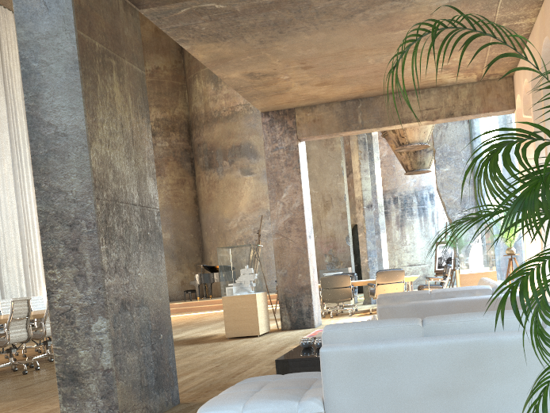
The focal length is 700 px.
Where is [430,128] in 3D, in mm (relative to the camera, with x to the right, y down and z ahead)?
(3595, -1783, 16423)

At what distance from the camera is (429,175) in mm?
25316

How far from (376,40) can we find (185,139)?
20182 mm

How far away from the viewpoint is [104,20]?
537 centimetres

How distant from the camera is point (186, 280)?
27.9m

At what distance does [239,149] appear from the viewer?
2675 centimetres

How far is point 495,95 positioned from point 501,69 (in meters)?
0.63

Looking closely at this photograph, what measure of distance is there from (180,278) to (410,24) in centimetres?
2029

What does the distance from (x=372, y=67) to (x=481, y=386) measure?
7.79m

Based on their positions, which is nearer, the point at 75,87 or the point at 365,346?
the point at 365,346

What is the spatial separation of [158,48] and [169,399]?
24.6m

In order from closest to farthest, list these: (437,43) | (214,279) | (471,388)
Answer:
(471,388) → (437,43) → (214,279)

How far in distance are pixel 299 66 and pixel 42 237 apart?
5.94 m

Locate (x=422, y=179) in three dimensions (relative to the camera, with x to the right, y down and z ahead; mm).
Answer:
(5274, -948, 25266)

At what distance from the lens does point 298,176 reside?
1239 centimetres

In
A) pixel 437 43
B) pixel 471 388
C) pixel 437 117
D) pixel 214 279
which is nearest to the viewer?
pixel 471 388

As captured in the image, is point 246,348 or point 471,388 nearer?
point 471,388

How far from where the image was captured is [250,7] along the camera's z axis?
308 inches

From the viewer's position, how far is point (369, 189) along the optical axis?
18.3 meters

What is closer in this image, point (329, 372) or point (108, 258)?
point (329, 372)

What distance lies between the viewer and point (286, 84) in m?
11.0

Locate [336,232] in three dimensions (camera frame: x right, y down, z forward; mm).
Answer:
(1683, 718, 19163)

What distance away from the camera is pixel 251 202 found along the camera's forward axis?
26501mm
